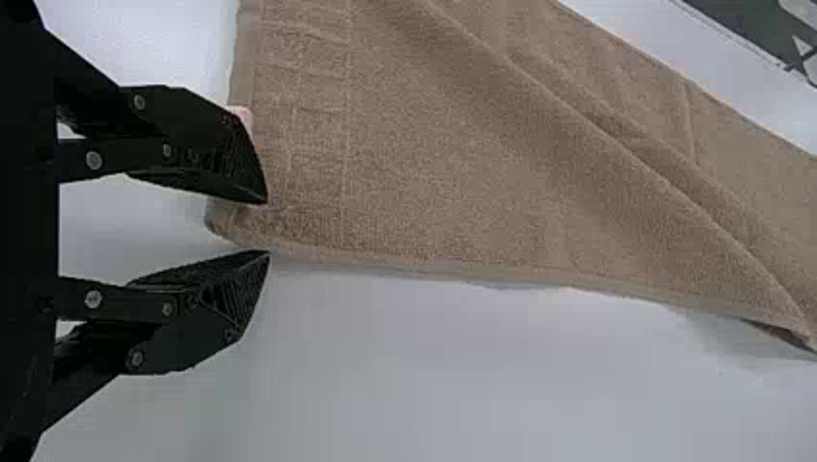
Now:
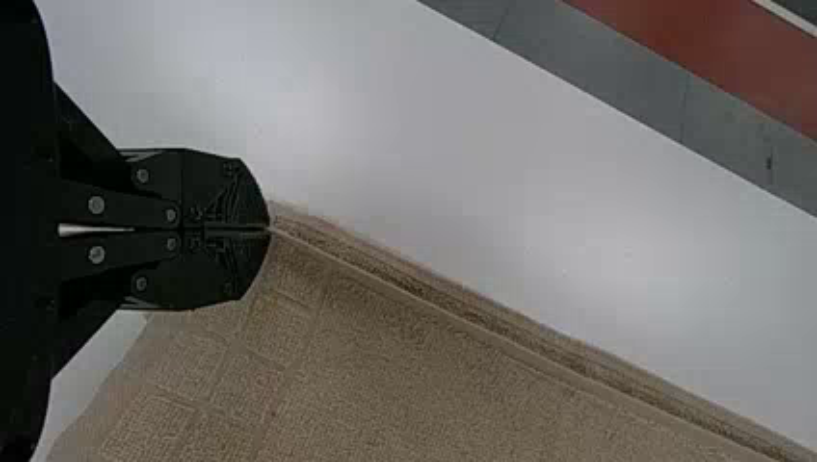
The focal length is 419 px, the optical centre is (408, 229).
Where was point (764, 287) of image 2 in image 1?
[635, 25]
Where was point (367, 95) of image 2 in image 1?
out of view
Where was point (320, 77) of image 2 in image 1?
out of view
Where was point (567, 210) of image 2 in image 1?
out of view
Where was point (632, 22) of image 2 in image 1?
out of view
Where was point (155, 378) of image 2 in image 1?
out of view
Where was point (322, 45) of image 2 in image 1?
out of view
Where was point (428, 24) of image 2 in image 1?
out of view
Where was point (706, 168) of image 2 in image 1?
out of view
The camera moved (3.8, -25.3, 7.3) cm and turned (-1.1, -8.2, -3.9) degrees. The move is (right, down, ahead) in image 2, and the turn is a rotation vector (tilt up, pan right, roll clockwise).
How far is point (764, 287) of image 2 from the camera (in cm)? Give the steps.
Same point in image 1: (635, 25)
Lens distortion: small
Without the rotation = (635, 25) rotated by (1.1, 8.2, 3.9) degrees = (738, 14)
Disparity in y = 14 − 287 = -273 px
Pixels from centre = 14 − 229 = -215 px
Depth = (focal length × move down − pixels from centre × move ahead) / disparity = (419 × (-25.3) − (-215) × 7.3) / (-273) = (-10600.7 − (-1569.5)) / (-273) = -9031.2 / (-273) = 33.1 cm
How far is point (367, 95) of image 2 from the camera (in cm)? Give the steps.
Same point in image 1: out of view, so can't triangulate
Estimated depth ≈ 30.0 cm
